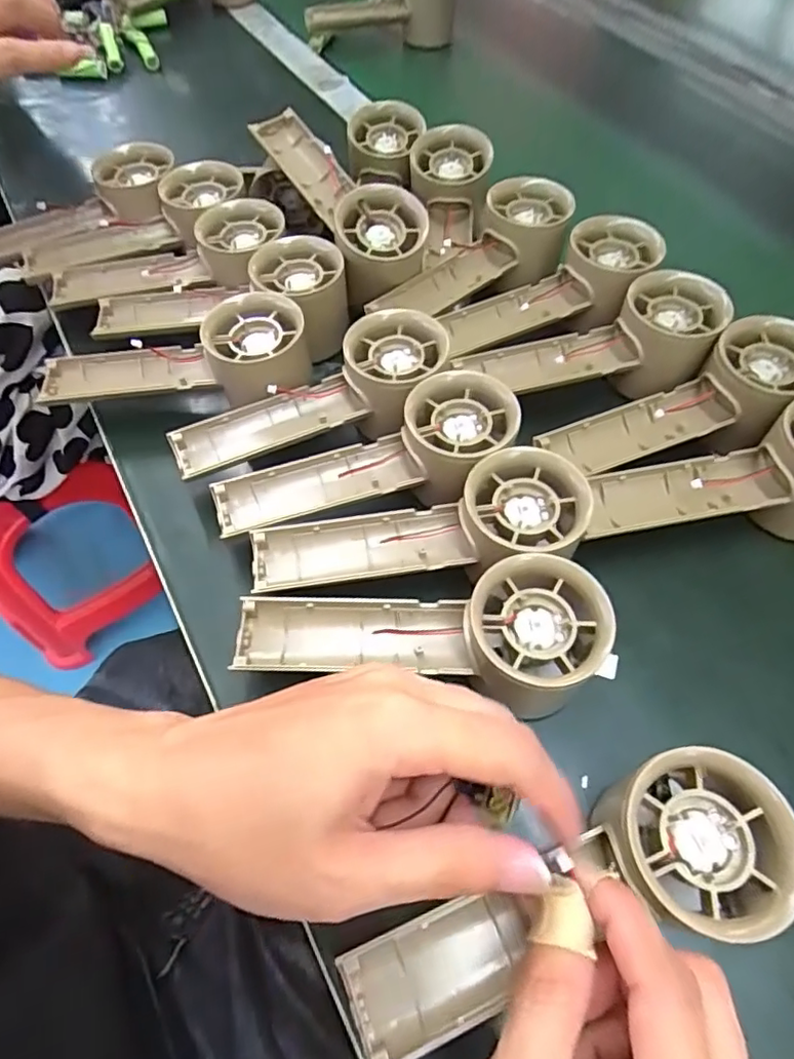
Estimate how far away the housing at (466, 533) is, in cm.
27.2
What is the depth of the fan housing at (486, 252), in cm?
38.6
